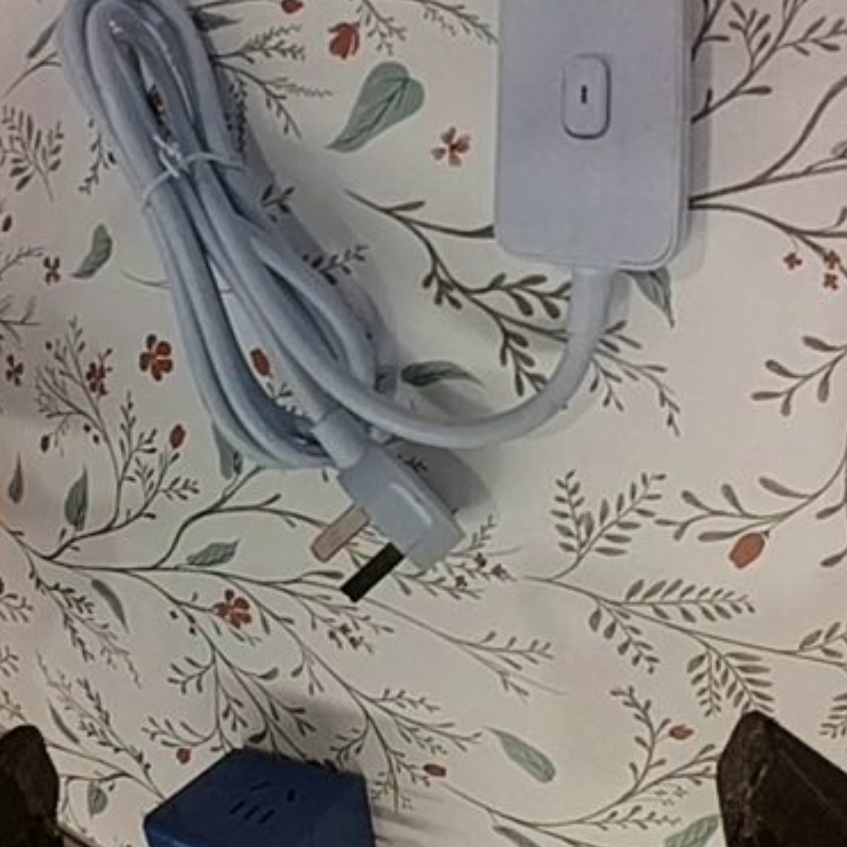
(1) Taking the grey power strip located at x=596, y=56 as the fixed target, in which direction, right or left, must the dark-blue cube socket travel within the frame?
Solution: Right.
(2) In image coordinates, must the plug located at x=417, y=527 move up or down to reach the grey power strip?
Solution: Up.
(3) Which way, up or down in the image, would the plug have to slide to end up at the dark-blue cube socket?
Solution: Down.
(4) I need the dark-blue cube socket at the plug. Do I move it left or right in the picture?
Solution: Right.
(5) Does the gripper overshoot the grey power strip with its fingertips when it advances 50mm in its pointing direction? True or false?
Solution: False.
